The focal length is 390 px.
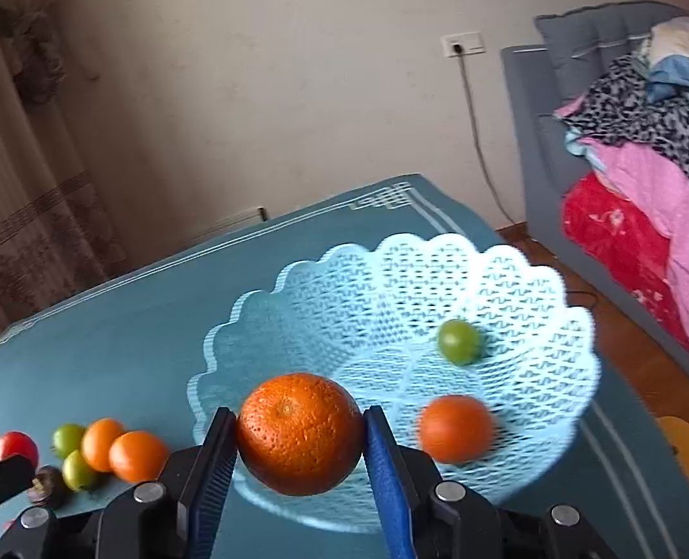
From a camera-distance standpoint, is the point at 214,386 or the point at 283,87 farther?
the point at 283,87

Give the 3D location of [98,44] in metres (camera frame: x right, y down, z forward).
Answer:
(-0.873, -0.921, 1.068)

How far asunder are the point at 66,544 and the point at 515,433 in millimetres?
192

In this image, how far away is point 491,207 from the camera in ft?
5.488

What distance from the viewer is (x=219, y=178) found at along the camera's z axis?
1.423 m

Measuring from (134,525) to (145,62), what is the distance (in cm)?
155.1

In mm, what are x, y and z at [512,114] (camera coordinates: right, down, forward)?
(731, -712, 1475)

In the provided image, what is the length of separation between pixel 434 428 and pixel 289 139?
1.393 meters

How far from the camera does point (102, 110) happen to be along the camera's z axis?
46.85 inches

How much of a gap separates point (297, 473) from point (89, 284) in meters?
1.263

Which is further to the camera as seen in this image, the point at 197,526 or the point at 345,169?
the point at 345,169

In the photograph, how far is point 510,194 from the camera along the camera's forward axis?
166.2cm

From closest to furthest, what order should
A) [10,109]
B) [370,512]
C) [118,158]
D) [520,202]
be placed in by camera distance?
[370,512] < [10,109] < [118,158] < [520,202]

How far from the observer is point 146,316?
419mm

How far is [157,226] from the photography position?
4.758 feet

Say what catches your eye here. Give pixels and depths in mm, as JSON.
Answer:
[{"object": "tomato", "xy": [16, 444], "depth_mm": 133}, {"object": "basket", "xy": [526, 304], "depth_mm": 230}]

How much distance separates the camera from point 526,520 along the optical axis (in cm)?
7.1

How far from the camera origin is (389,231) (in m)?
0.434
